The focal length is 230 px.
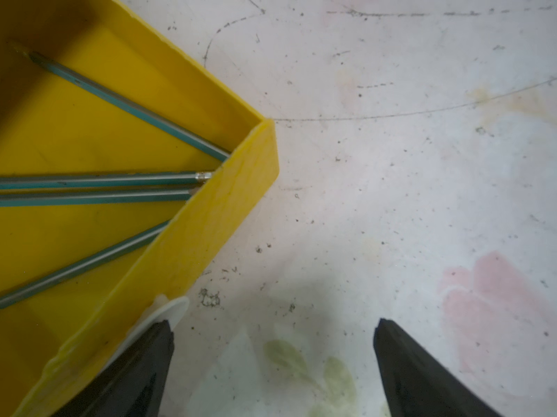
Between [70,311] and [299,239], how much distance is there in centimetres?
14.4

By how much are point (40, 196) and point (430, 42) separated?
259 mm

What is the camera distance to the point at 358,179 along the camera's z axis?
13.8 centimetres

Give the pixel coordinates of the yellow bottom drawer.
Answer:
[220, 217]

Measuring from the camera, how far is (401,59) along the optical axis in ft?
0.479

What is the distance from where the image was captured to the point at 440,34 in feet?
0.479

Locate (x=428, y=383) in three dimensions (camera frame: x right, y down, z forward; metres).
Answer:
(0.042, 0.046, 0.067)

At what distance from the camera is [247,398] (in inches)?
5.04

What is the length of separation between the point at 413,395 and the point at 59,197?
7.94 inches

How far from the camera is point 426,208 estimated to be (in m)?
0.133

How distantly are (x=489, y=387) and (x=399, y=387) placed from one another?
0.076m

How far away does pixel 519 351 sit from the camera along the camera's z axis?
4.76 inches

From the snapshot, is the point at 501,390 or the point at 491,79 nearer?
the point at 501,390

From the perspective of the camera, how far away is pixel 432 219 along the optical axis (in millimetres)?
132

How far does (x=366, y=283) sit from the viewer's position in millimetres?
131

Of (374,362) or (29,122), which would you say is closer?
(374,362)

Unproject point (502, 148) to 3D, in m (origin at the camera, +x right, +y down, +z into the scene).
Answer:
(0.126, -0.032, 0.134)
